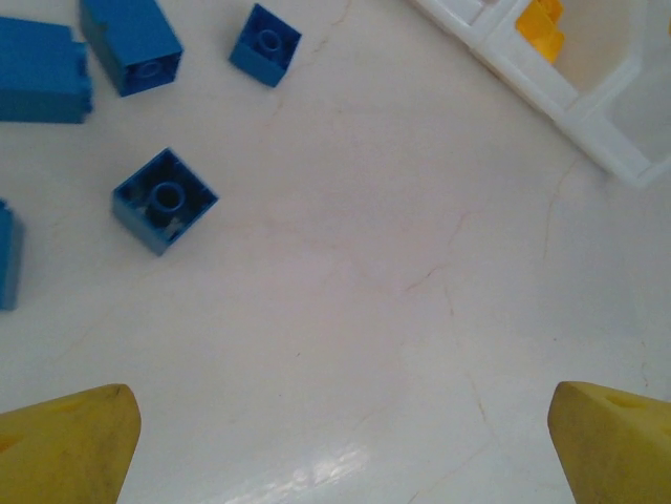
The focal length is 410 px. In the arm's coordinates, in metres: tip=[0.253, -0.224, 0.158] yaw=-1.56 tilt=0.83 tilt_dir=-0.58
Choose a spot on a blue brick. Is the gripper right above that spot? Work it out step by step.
Blue brick: at (45, 83)
Spot straight below the gripper: (201, 369)
Error right in the picture ≈ -0.079 m
Error up in the picture ≈ 0.121 m
Picture right, in the arm's axes = (cos(yaw), sin(yaw)) = (cos(-1.56), sin(-1.56)) = (0.011, -1.000)
Picture up, in the arm's axes = (-sin(yaw), cos(yaw)) = (1.000, 0.011)
Move = error right * picture right + error up * picture up = -0.079 * (0.011, -1.000) + 0.121 * (1.000, 0.011) = (0.120, 0.080) m
Target = tip + move = (0.253, -0.224) + (0.120, 0.080) = (0.373, -0.144) m
Length of the move = sqrt(0.120^2 + 0.080^2) = 0.144 m
Lined up (within 0.02 m)? 0.144 >= 0.02, so no
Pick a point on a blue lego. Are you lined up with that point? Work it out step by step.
Blue lego: at (264, 49)
Spot straight below the gripper: (201, 369)
Error right in the picture ≈ 0.019 m
Error up in the picture ≈ 0.178 m
Picture right, in the arm's axes = (cos(yaw), sin(yaw)) = (cos(-1.56), sin(-1.56)) = (0.011, -1.000)
Picture up, in the arm's axes = (-sin(yaw), cos(yaw)) = (1.000, 0.011)
Move = error right * picture right + error up * picture up = 0.019 * (0.011, -1.000) + 0.178 * (1.000, 0.011) = (0.178, -0.017) m
Target = tip + move = (0.253, -0.224) + (0.178, -0.017) = (0.431, -0.241) m
Length of the move = sqrt(0.178^2 + (-0.017)^2) = 0.179 m
Lined up (within 0.02 m)? 0.179 >= 0.02, so no
